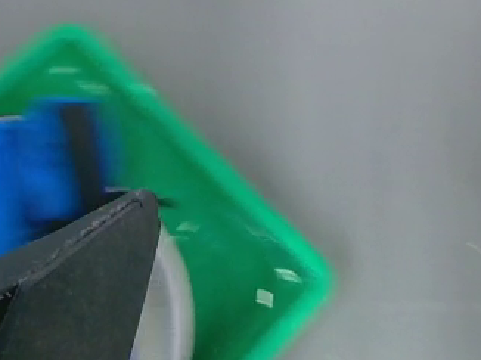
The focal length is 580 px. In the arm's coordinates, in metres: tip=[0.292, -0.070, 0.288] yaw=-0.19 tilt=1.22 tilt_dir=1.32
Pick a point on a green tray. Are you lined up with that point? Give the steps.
Green tray: at (260, 281)
Going straight down, the gripper lands at: (272, 282)
Offset right in the image ≈ -0.008 m
Offset up in the image ≈ 0.001 m
Image right, in the arm's axes = (cos(yaw), sin(yaw)) = (cos(-0.19), sin(-0.19)) = (0.982, -0.189)
Image up, in the arm's axes = (-sin(yaw), cos(yaw)) = (0.189, 0.982)
Move = offset right * image right + offset up * image up = -0.008 * (0.982, -0.189) + 0.001 * (0.189, 0.982) = (-0.008, 0.002) m
Goal = tip + move = (0.292, -0.070) + (-0.008, 0.002) = (0.284, -0.068) m
Distance to move = sqrt((-0.008)^2 + 0.002^2) = 0.008 m
Lined up (within 0.02 m)? 0.008 < 0.02, so yes
